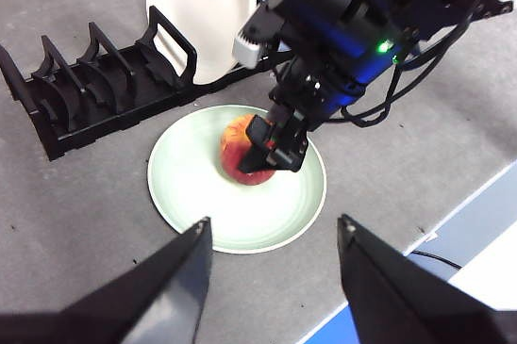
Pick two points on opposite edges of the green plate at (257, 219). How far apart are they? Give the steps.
True size ≈ 19.7 cm
Edges: (164, 132), (305, 228)
Size in pixels = sqrt((305 - 164)^2 + (228 - 132)^2) = 171 px
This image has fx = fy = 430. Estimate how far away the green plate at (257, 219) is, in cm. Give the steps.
Distance from the camera = focal length * true size / size in pixels = 430 * 19.7 / 171 = 49.5 cm
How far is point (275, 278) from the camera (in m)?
0.442
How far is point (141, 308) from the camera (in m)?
0.081
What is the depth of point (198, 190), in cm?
48.8
